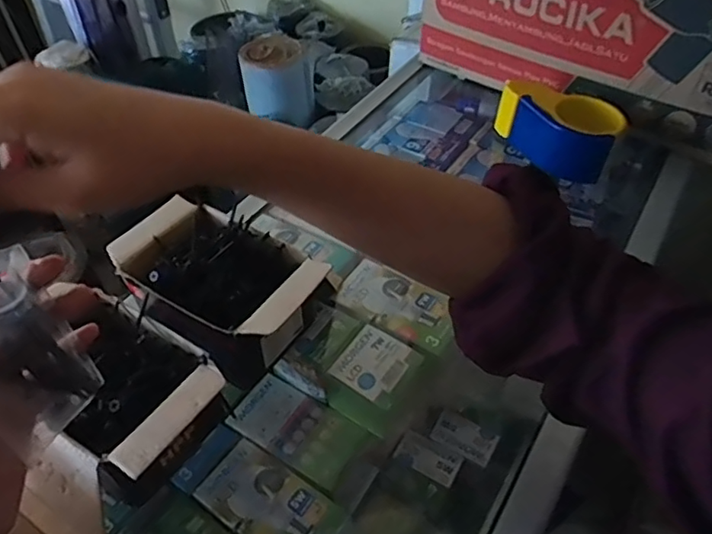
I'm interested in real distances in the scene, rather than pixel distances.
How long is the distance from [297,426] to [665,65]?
535 mm

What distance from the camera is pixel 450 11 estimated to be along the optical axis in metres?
0.734

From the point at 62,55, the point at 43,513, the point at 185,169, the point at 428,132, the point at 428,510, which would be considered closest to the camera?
the point at 185,169

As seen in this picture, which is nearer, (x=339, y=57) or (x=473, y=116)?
(x=473, y=116)

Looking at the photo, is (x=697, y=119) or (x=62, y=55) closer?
(x=697, y=119)

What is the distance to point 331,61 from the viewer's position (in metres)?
1.209

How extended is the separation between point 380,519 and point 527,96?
47.0cm

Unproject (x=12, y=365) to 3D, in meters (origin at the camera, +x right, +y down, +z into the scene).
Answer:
(-0.169, 0.048, 0.273)

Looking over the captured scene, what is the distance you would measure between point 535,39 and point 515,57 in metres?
0.037

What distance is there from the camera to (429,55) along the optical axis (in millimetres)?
800

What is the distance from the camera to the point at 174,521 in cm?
44.7

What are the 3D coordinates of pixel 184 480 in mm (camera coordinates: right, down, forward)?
(-144, 178, 463)

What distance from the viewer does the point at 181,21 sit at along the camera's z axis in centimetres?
165.3

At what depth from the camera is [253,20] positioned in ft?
4.272

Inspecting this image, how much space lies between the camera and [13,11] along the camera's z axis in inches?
81.87

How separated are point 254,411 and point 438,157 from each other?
44.3 cm

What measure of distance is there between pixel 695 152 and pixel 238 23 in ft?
3.309

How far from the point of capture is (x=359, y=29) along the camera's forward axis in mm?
1339

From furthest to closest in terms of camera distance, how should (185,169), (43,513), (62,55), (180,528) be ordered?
(62,55), (180,528), (43,513), (185,169)

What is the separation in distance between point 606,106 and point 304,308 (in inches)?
16.40

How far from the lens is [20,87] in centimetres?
21.1

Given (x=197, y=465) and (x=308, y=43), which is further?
(x=308, y=43)

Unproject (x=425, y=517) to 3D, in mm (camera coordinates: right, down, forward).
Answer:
(64, 230, 511)
